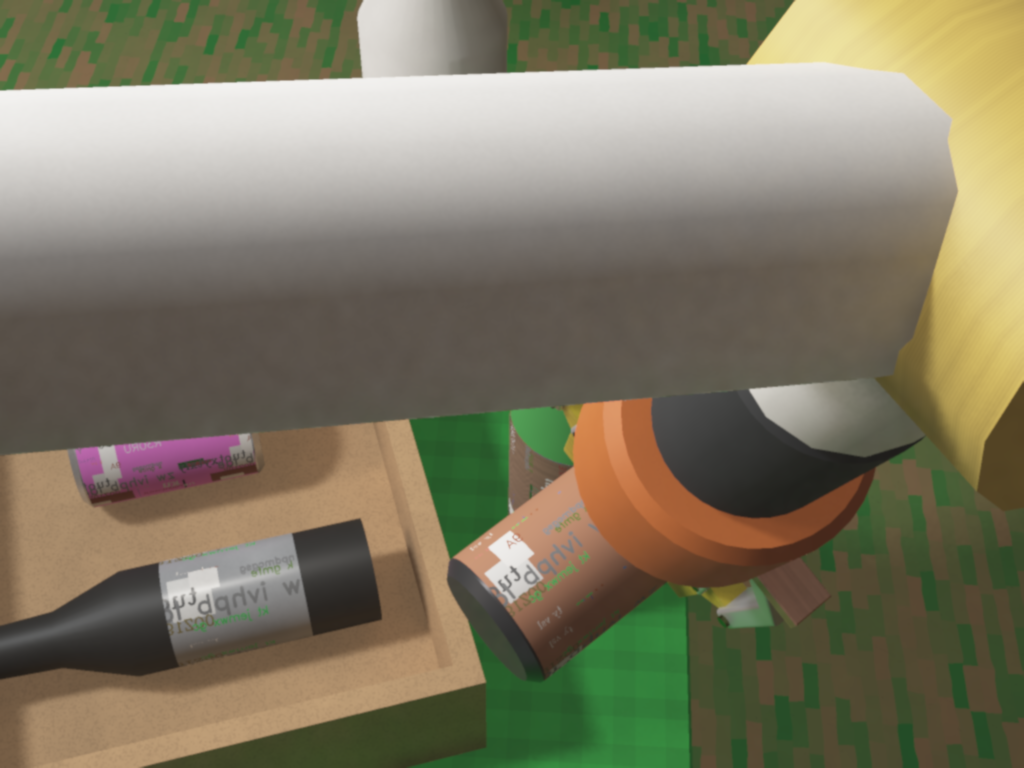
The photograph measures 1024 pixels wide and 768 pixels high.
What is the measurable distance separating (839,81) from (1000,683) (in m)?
1.553

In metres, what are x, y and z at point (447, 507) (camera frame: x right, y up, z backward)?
(-0.041, -0.078, -0.874)

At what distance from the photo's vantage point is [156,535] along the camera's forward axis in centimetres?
85.4

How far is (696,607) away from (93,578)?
985 millimetres

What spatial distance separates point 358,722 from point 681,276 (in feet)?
1.813

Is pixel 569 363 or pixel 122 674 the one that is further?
pixel 122 674

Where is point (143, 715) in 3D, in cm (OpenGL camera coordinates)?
(-20.6, -18.5, -77.7)

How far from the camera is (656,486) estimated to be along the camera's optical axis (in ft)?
1.188

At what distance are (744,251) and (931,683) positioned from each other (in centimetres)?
153.7

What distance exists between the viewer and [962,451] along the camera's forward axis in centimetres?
21.4

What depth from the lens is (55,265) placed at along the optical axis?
0.584ft

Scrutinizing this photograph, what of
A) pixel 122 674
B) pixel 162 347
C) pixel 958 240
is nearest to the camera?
pixel 162 347

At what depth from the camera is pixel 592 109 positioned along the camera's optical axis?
20.1 cm

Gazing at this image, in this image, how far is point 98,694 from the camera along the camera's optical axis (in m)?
0.785

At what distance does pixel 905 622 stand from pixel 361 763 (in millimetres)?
1085

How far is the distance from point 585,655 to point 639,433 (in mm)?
465

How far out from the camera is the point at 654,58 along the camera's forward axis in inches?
93.73

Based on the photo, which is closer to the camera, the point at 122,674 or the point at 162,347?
the point at 162,347

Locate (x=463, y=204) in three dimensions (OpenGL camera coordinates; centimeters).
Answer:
(-0.7, 2.4, -19.0)

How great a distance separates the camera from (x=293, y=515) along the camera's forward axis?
0.865m

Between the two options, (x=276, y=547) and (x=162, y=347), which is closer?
(x=162, y=347)

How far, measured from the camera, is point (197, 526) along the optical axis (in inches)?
33.81

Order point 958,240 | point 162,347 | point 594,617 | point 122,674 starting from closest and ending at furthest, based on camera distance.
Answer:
point 162,347 → point 958,240 → point 594,617 → point 122,674
